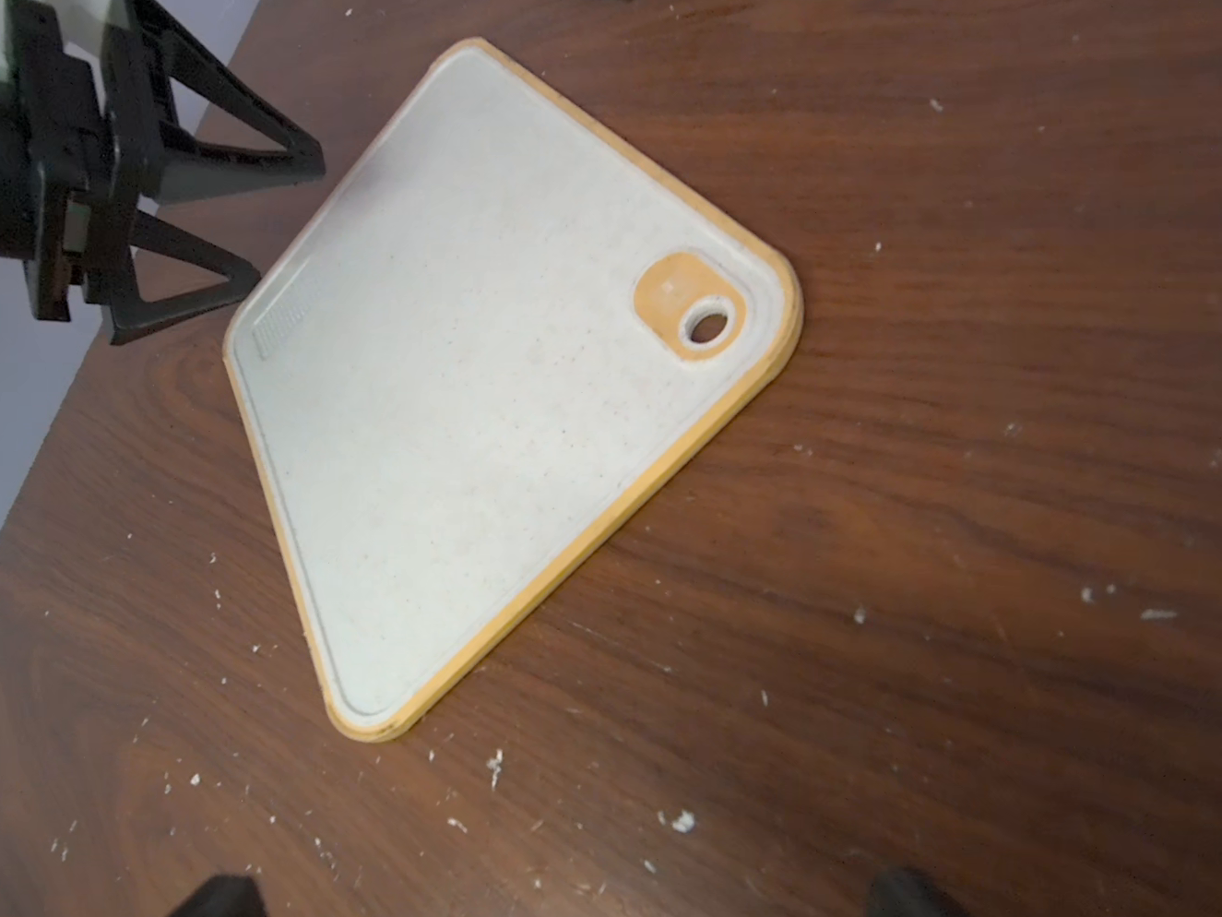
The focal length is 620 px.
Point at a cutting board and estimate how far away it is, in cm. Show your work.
Location: (516, 318)
Endpoints: (298, 604), (650, 162)
Apparent size = sqrt((650 - 298)**2 + (604 - 162)**2) = 565 px
Physical size ~ 20.3 cm
Depth = focal length * physical size / apparent size = 620 * 20.3 / 565 = 22.3 cm
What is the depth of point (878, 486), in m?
0.151
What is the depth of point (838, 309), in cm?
17.0
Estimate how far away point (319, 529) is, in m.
0.259
